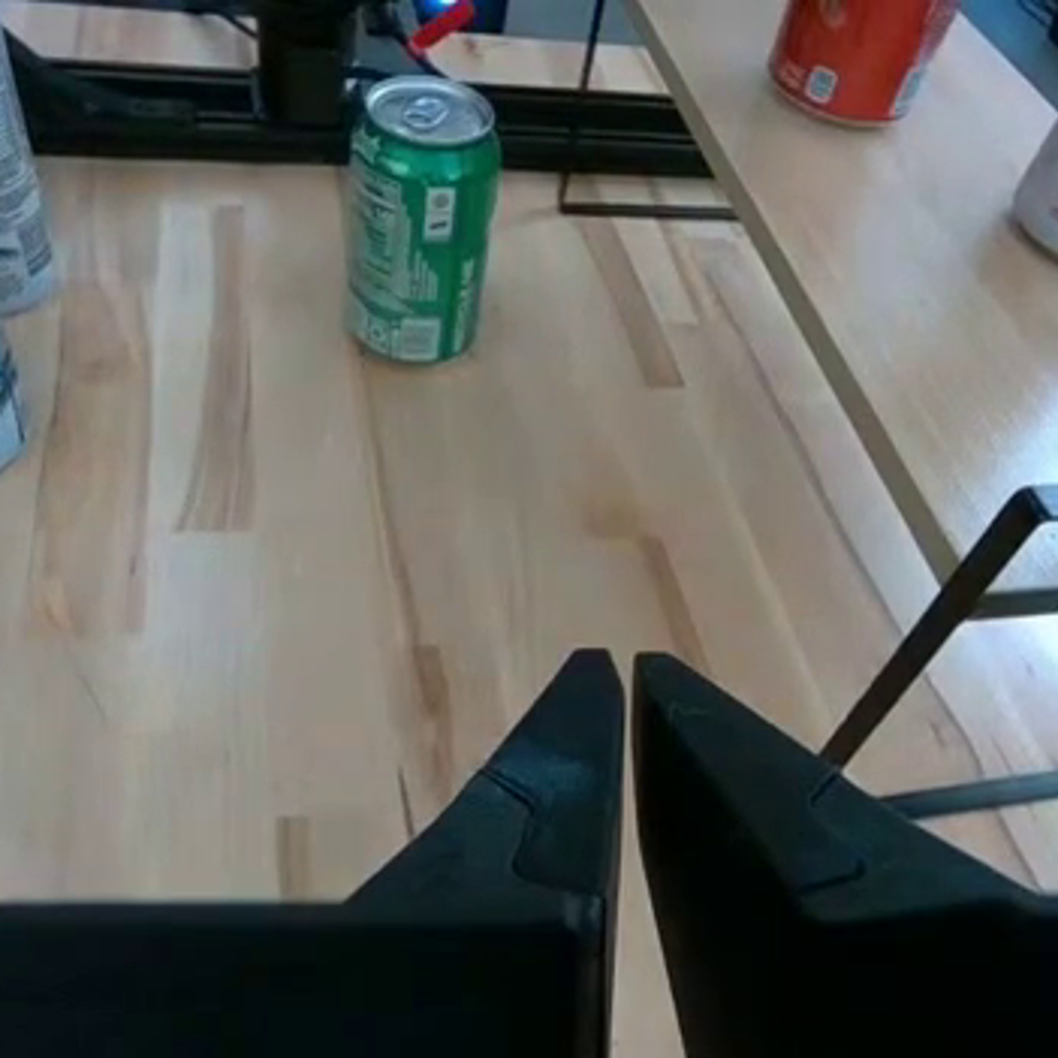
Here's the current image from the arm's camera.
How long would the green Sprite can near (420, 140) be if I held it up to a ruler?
124 millimetres.
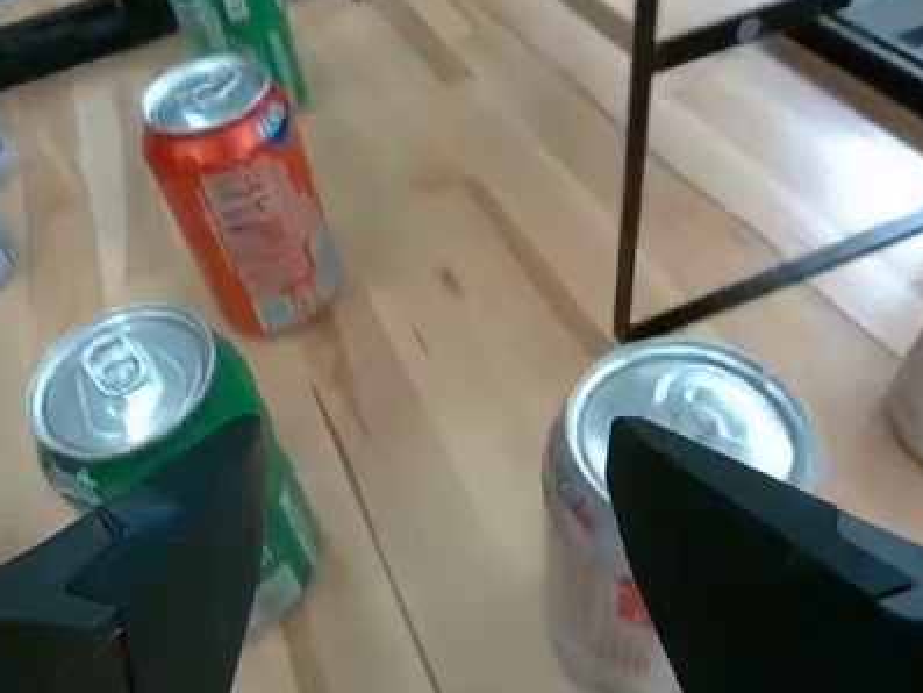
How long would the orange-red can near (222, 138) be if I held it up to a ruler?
124 millimetres.
